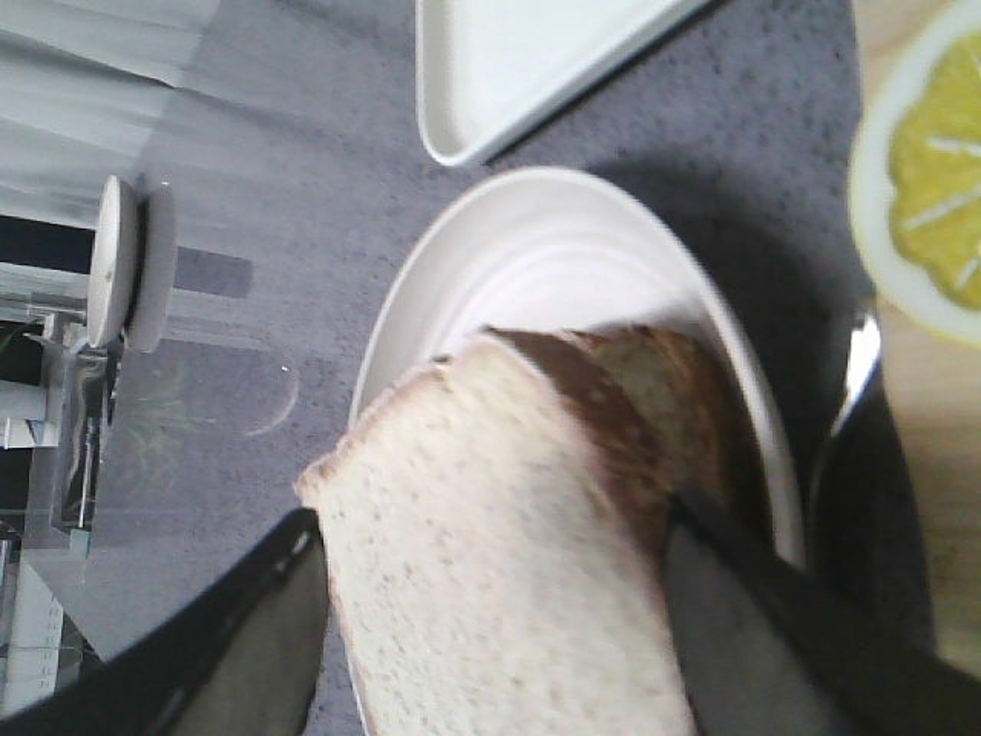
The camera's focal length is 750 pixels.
Operator: What's the image-vertical offset of the wooden cutting board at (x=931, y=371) from the gripper's line in the wrist camera, in metres? A rough figure will do.
Robot: Up by 0.02m.
Operator: Compute the lateral displacement of the wooden cutting board from the center of the fingertips. Give it in metres. A rough figure will do.
Robot: Right by 0.07m.
Operator: remaining end effector advance to the wooden cutting board, in metres? A rough figure will do.
Robot: 0.02m.
